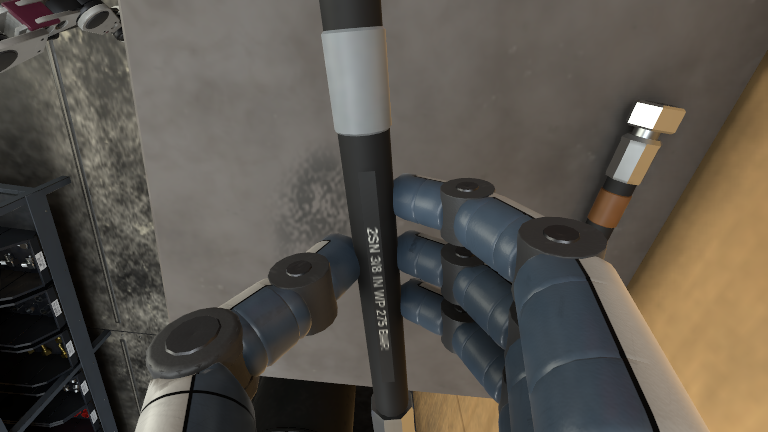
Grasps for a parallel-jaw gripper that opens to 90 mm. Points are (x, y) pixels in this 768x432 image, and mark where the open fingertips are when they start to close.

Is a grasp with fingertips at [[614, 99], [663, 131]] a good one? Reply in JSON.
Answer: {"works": true}

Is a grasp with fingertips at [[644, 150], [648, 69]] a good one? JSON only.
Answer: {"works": true}

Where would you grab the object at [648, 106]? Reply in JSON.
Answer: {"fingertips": [[630, 140], [652, 83]]}

